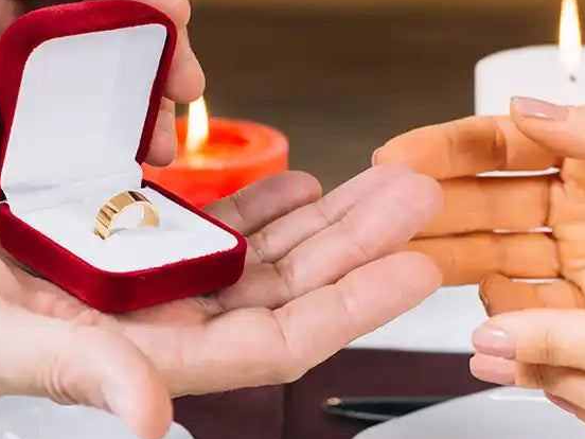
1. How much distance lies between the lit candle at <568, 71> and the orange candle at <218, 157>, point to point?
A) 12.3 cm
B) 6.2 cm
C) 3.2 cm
A) 12.3 cm
